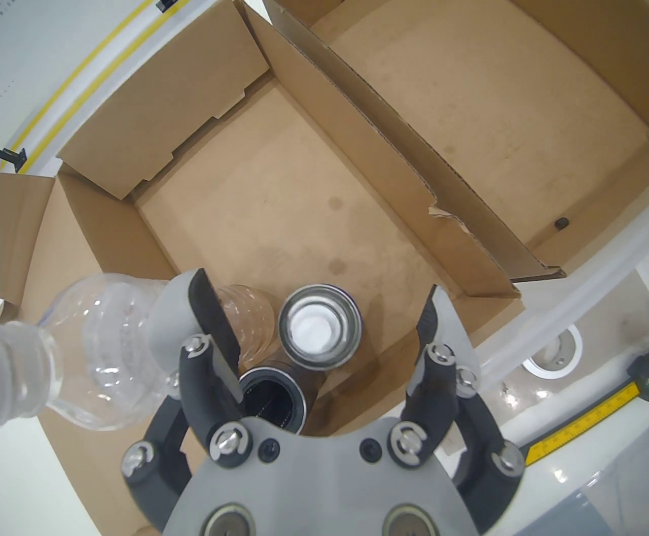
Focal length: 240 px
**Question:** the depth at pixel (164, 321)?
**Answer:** Looks like 9.5 centimetres.

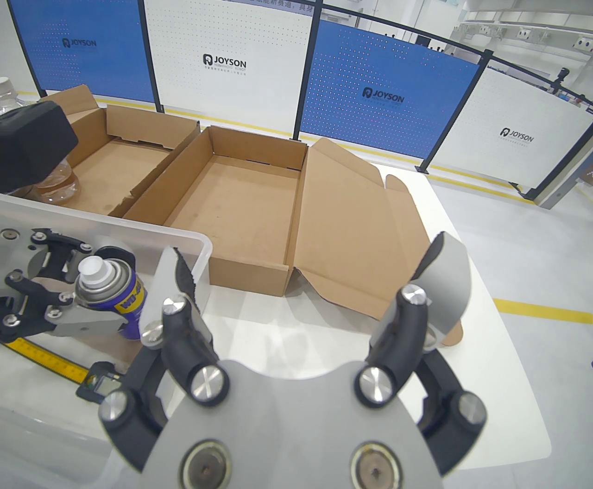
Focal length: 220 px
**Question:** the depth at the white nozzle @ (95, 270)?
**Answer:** Looks like 16.1 centimetres.

